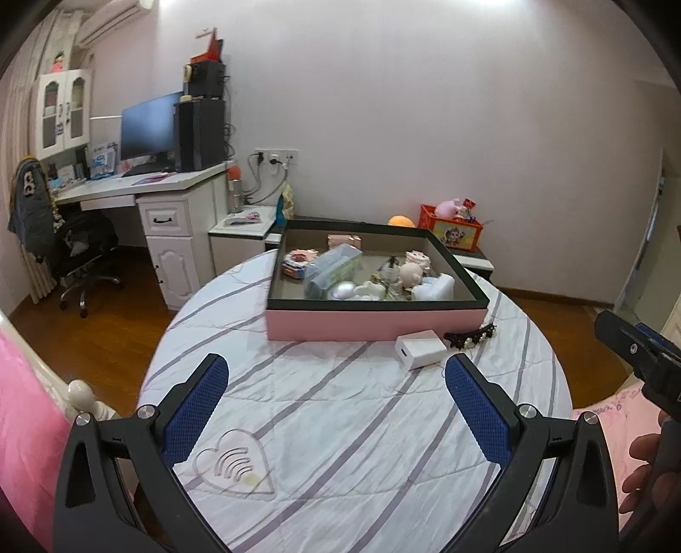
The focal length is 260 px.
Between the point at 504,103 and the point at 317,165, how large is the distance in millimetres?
1207

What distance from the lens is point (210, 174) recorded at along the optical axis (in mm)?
1088

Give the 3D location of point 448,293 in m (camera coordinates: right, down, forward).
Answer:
(0.152, 0.018, 0.327)

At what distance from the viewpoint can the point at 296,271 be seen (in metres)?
0.39

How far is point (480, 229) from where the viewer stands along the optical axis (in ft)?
4.11

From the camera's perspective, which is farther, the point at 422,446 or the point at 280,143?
the point at 280,143

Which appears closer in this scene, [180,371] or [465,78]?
[180,371]

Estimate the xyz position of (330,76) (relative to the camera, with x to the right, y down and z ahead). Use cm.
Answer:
(-2.1, -107.1, 107.6)

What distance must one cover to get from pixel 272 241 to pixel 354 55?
1099 millimetres

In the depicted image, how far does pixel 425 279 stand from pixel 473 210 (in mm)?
1331

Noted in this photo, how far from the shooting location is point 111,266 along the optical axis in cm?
147.5

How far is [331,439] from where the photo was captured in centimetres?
19.9

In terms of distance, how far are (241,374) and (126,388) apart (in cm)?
109.5

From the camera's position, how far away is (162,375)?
0.740 feet

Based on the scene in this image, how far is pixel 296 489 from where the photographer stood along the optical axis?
0.510ft

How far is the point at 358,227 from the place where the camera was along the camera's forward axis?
0.48m

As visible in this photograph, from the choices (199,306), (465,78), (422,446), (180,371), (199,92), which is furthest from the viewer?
(465,78)
